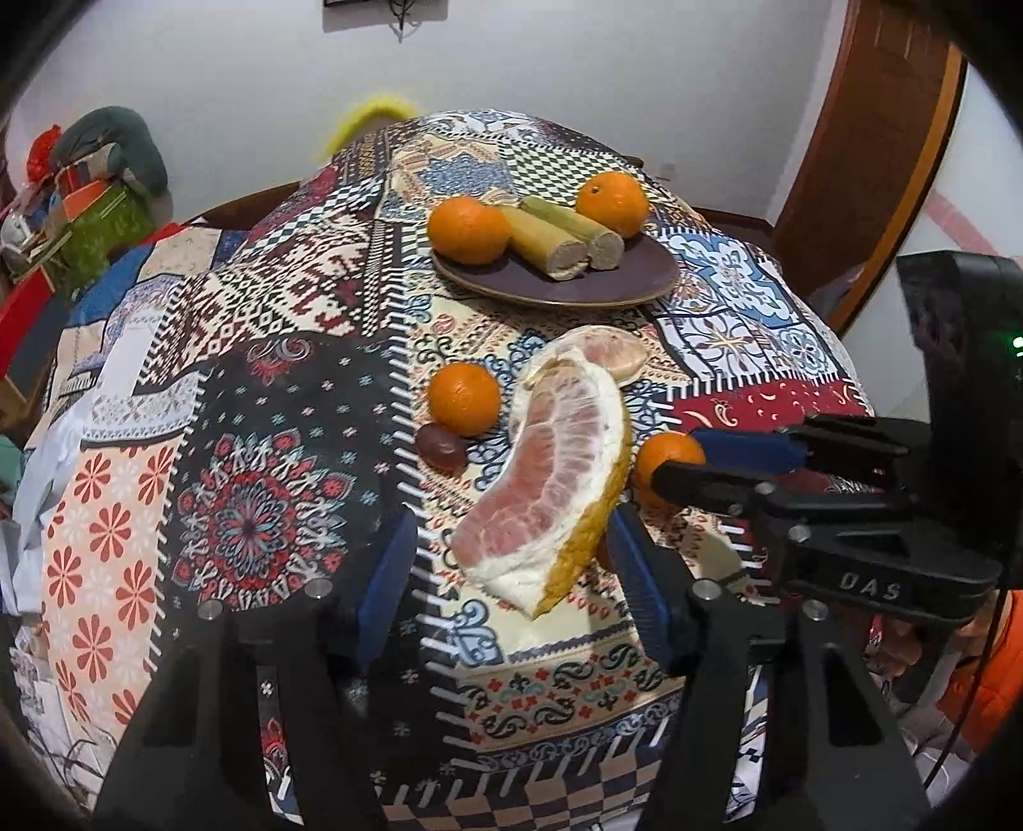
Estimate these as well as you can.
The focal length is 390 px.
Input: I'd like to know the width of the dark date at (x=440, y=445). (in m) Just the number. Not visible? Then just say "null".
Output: 0.018
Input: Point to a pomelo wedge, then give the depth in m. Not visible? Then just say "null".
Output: (x=557, y=473), 0.147 m
